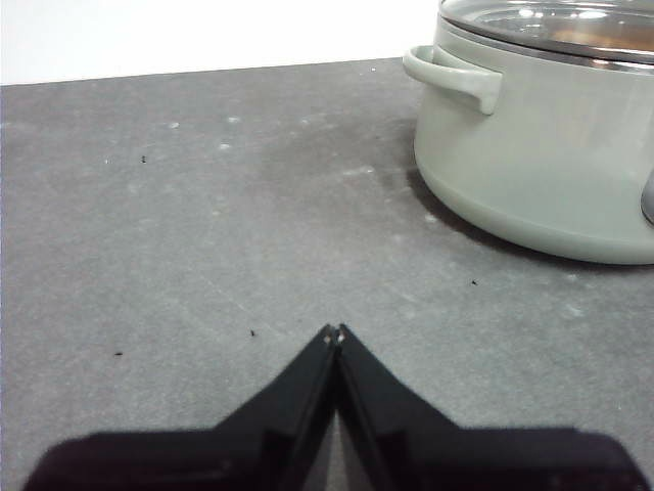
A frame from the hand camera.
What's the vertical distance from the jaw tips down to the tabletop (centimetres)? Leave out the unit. 10.0
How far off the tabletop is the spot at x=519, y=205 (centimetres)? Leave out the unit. 4.6
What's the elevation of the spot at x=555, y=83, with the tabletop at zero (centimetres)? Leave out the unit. 12.3
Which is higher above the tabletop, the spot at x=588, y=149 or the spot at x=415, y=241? spot at x=588, y=149
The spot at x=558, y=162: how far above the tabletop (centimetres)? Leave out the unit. 8.0
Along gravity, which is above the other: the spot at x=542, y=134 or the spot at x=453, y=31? spot at x=453, y=31
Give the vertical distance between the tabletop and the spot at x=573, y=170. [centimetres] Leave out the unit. 7.8
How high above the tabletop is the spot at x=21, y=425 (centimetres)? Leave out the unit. 0.0
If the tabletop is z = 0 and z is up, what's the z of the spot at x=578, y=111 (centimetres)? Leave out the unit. 11.1
